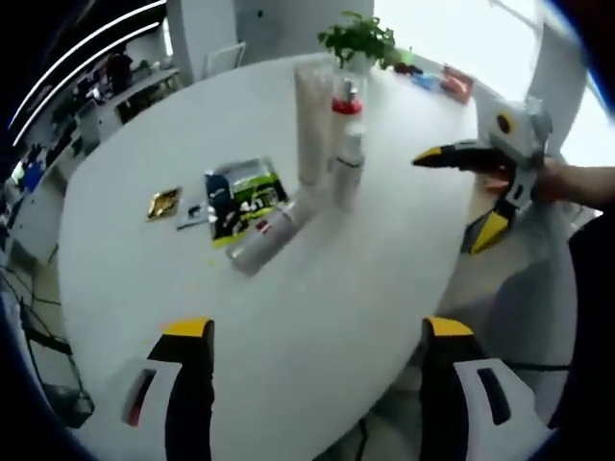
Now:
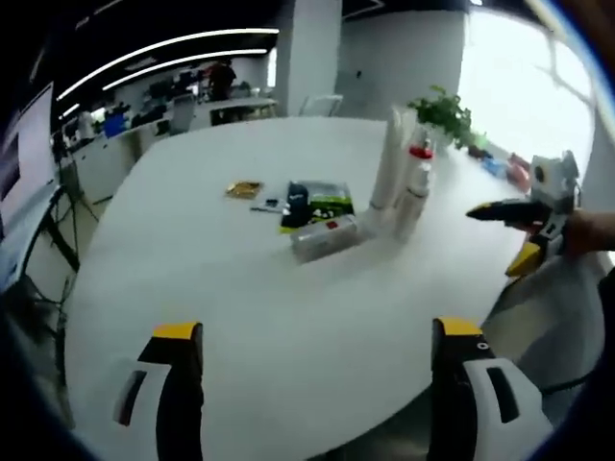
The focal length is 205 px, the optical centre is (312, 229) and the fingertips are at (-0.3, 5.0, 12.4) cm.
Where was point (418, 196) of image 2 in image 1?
[354, 166]
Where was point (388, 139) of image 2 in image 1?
[302, 100]
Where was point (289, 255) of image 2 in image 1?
[233, 272]
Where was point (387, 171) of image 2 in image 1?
[310, 144]
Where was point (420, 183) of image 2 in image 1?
[353, 151]
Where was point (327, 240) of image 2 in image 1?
[264, 245]
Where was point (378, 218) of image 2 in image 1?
[312, 193]
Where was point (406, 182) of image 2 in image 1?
[336, 147]
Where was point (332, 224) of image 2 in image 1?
[263, 223]
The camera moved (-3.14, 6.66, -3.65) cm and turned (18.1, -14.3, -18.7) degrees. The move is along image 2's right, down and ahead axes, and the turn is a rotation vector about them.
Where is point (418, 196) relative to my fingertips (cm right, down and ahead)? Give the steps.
In image 1: (354, 166)
Lens distortion: small
Without the rotation = (354, 166) rotated by (-18.1, 14.3, 18.7) degrees = (417, 255)
Disparity in y = 255 - 196 = 59 px
Pixels from centre = 255 - 229 = 26 px
Depth = (focal length * move down - pixels from centre * move ahead) / disparity = (205 * 6.66 - 26 * (-3.65)) / 59 = (1365.3 - (-94.9)) / 59 = 1460.2 / 59 = 24.7 cm
Right of the camera ≈ 14.3 cm
Down from the camera ≈ -4.5 cm
Offset = (right, down, depth) - fingertips = (14.3, -4.5, 24.7) - (-0.3, 5.0, 12.4) = (14.6, -9.5, 12.3) cm
Between the fingers? no
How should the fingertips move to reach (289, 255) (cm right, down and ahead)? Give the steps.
In image 1: (233, 272)
Lens distortion: small
Without the rotation = (233, 272) rotated by (-18.1, 14.3, 18.7) degrees = (262, 318)
Disparity in y = 318 - 255 = 63 px
Pixels from centre = 318 - 229 = 89 px
Depth = (focal length * move down - pixels from centre * move ahead) / disparity = (205 * 6.66 - 89 * (-3.65)) / 63 = (1365.3 - (-324.85)) / 63 = 1690.15 / 63 = 26.8 cm
Right of the camera = (x - centre x) * depth / focal length = (289 - 312) * 26.8 / 205 = -3.0 cm
Down from the camera = (y - centre y) * depth / focal length = (255 - 229) * 26.8 / 205 = 3.4 cm
Offset = (right, down, depth) - fingertips = (-3.0, 3.4, 26.8) - (-0.3, 5.0, 12.4) = (-2.7, -1.6, 14.4) cm
Between the fingers? no
